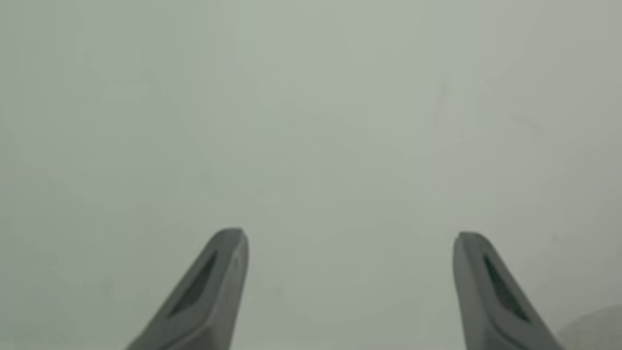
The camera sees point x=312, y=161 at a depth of 69.5 cm.
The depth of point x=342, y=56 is 64.1 cm.
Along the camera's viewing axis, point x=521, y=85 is 60.6 cm out.
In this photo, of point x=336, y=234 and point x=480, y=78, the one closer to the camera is point x=480, y=78.
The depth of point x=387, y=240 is 71.0 cm.
